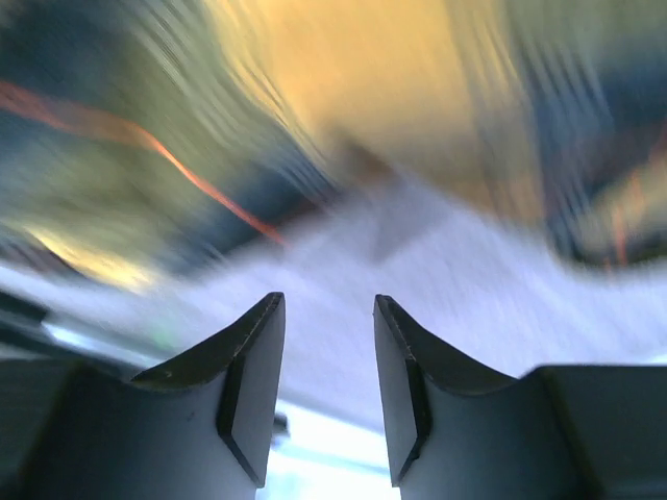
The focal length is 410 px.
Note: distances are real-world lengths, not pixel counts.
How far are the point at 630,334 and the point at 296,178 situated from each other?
202 mm

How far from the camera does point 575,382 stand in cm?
3.4

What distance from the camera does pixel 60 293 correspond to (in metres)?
0.178

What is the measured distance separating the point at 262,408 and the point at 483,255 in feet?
0.350

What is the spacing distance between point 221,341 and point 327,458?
28.3 cm

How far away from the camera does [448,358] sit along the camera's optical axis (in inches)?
3.31

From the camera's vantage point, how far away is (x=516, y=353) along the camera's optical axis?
225 millimetres

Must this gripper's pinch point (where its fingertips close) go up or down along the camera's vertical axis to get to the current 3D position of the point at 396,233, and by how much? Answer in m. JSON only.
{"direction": "up", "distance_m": 0.024}

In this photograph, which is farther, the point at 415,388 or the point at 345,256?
the point at 345,256

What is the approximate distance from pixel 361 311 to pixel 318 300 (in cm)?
2.2

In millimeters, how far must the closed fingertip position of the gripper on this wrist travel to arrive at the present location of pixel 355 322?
53

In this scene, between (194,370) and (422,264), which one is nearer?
(194,370)

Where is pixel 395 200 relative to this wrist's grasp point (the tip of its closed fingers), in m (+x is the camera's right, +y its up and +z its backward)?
(0.024, 0.035, 0.008)

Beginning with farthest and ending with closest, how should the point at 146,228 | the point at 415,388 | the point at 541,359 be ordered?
the point at 541,359, the point at 146,228, the point at 415,388

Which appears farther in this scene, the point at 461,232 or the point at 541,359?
the point at 541,359

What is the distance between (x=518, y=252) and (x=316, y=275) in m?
0.083

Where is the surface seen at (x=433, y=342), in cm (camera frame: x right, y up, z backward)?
(2.3, -2.2, -9.5)

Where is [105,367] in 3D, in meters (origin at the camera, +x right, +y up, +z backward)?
(-0.120, -0.062, -0.212)

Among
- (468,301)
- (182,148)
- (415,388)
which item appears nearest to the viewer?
(415,388)

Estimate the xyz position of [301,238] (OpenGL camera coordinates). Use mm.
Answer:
(-13, 4, -153)

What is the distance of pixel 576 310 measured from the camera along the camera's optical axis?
0.197 metres

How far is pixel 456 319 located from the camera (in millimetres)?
198

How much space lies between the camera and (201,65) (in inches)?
3.86

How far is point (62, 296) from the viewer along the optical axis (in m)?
0.180

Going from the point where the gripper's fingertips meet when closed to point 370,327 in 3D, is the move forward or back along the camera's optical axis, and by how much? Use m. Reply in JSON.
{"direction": "forward", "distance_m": 0.052}

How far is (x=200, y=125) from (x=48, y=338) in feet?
0.519

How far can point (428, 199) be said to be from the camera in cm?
14.1
